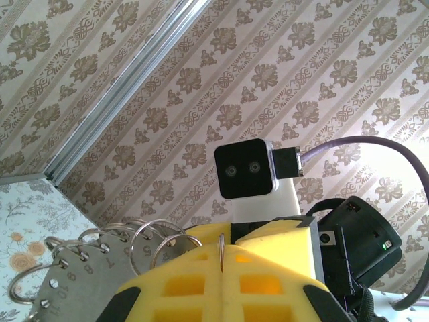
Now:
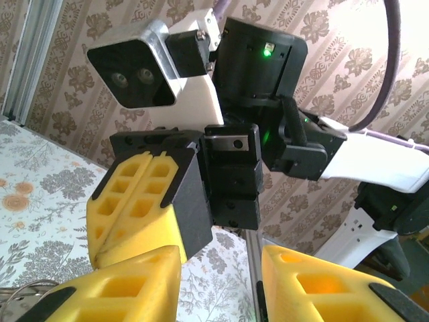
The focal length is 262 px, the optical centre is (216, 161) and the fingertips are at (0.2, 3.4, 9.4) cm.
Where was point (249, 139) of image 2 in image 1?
[336, 234]
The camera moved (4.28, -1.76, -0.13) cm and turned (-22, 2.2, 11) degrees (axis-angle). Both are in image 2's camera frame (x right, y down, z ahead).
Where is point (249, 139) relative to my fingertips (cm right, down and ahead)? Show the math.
Match in image 1: (336, 234)
Lens distortion: small
Without the rotation = (336, 234) rotated by (22, -2.2, -11) degrees = (324, 109)
Parallax in x = 324 - 249 = 75 px
Pixels from centre = 324 - 216 = 108 px
Depth = (focal length * move right - pixels from centre * move ahead) / parallax = (262 * 4.28 - 108 * (-0.13)) / 75 = (1121.36 - (-14.04)) / 75 = 1135.4 / 75 = 15.1 cm
Right of the camera = (x - centre x) * depth / focal length = (249 - 216) * 15.1 / 262 = 1.9 cm
Down from the camera = (y - centre y) * depth / focal length = (139 - 161) * 15.1 / 262 = -1.3 cm
Offset = (right, down, depth) - fingertips = (1.9, -1.3, 15.1) - (0.2, 3.4, 9.4) = (1.7, -4.7, 5.7) cm
Would closing now pinch that exact spot? no
